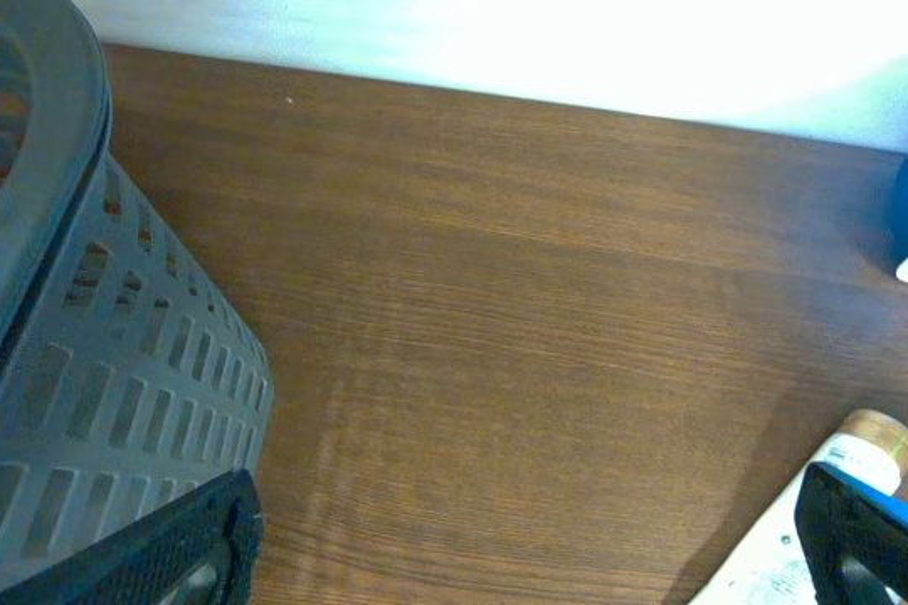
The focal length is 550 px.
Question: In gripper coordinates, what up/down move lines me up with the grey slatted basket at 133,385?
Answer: down: 2.2 inches

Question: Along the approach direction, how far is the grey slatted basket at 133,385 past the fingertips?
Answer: approx. 4.5 inches

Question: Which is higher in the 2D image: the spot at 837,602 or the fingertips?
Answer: the fingertips

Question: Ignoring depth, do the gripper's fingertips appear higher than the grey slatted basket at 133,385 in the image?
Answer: no

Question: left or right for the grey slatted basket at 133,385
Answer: left

